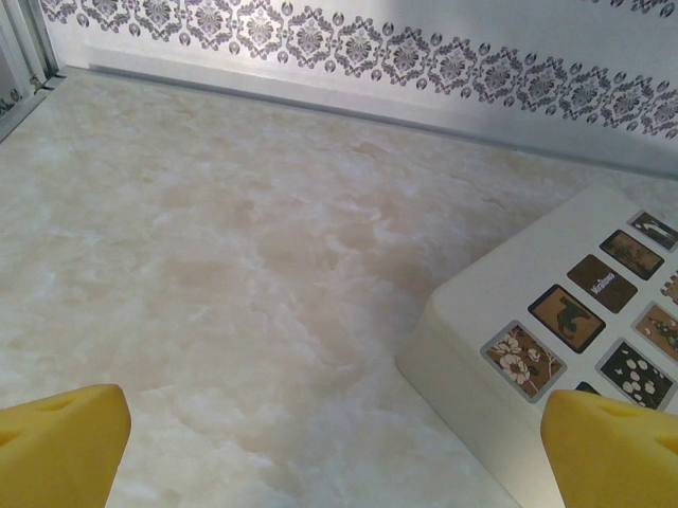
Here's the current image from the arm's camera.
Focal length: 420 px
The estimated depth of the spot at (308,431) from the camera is 27.4 cm.
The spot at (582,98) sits 53.8 cm from the camera.
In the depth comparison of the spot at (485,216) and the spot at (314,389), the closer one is the spot at (314,389).
